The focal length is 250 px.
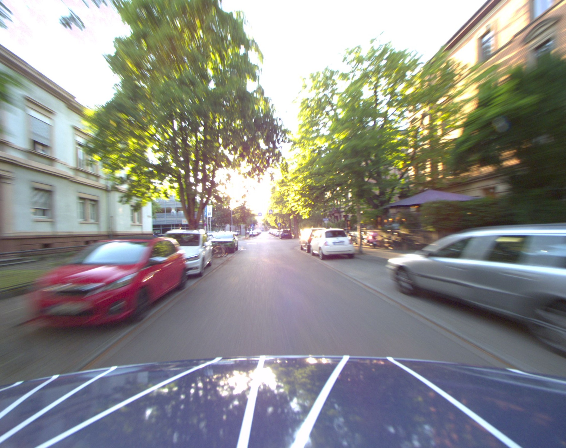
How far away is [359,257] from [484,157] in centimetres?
692

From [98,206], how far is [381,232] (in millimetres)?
20226

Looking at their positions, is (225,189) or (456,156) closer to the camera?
(456,156)

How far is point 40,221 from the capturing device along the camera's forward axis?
11.9m

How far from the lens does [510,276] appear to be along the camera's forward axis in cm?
352

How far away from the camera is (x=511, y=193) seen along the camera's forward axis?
8.76m

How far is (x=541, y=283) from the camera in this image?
314cm

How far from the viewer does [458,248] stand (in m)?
4.48

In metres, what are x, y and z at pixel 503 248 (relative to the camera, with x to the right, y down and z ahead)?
(3.15, 0.36, 3.86)

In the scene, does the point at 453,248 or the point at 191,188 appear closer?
the point at 453,248

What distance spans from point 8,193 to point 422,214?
19.5 meters

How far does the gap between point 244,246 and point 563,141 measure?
22360mm

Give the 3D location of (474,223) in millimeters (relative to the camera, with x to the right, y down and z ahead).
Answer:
(8519, 28, 11971)

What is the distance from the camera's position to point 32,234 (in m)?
11.4

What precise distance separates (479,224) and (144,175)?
16842mm

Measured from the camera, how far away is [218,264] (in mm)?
12190

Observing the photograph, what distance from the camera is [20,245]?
10.6 m

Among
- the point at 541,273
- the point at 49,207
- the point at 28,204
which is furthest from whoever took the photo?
the point at 49,207

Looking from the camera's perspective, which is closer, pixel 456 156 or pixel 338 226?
pixel 456 156

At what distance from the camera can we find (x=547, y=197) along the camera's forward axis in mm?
8023

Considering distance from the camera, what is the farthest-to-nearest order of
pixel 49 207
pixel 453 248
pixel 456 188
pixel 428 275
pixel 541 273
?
pixel 456 188, pixel 49 207, pixel 428 275, pixel 453 248, pixel 541 273

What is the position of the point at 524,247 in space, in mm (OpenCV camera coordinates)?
(3131, 319, 3534)

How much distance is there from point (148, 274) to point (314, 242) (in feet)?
33.4
